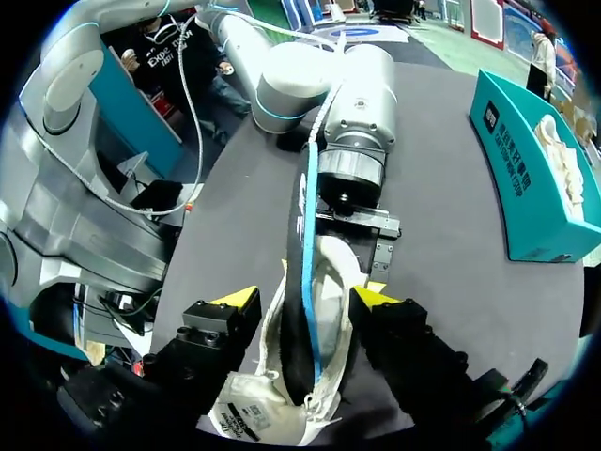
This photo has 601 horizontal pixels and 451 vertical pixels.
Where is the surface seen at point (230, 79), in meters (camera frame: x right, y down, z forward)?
(-0.522, -0.960, 1.090)

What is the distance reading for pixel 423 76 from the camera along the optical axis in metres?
0.45

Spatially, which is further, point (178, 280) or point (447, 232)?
point (178, 280)

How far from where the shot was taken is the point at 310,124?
425mm

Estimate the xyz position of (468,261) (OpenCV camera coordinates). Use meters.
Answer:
(0.231, 0.065, 0.206)

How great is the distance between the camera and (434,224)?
24.8cm

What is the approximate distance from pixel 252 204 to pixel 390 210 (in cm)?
23.5

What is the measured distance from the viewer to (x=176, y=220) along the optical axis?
0.72 m

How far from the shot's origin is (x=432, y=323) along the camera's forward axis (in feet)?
0.61

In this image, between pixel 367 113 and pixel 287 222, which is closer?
pixel 367 113

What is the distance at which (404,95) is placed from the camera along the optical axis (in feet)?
1.35

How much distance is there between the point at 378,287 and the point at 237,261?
0.22 meters

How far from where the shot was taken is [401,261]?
0.784 feet

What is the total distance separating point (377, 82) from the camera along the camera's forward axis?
208 millimetres

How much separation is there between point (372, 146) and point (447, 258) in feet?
0.60

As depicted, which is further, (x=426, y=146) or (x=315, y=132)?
(x=426, y=146)

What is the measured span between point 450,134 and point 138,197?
3.574 feet
